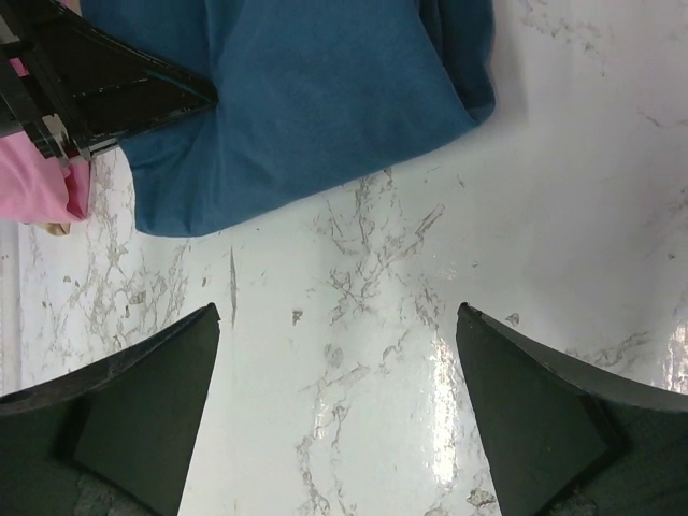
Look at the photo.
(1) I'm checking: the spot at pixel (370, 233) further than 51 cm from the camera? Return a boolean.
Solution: False
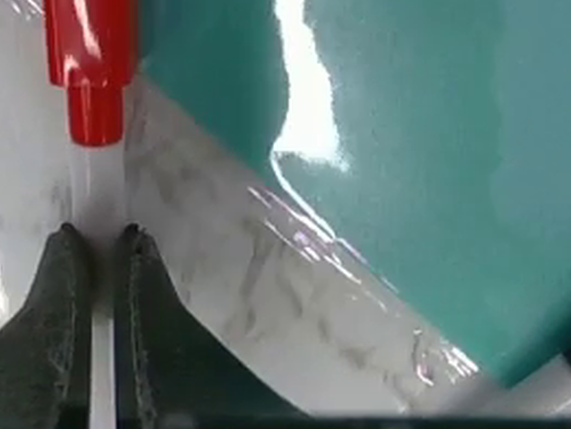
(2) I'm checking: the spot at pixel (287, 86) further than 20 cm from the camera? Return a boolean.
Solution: False
